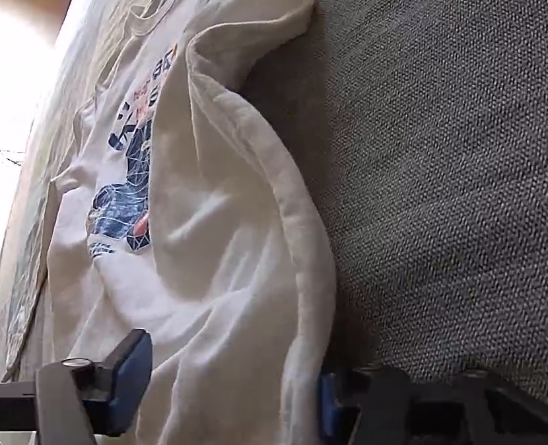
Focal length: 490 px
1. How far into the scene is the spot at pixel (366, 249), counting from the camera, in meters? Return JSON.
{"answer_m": 0.150}
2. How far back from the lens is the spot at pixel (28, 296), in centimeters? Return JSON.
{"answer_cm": 65.0}
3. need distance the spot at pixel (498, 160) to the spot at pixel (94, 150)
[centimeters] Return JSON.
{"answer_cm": 43.6}
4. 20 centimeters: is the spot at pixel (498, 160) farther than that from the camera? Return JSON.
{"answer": false}
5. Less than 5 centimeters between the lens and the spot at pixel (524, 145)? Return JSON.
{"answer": false}
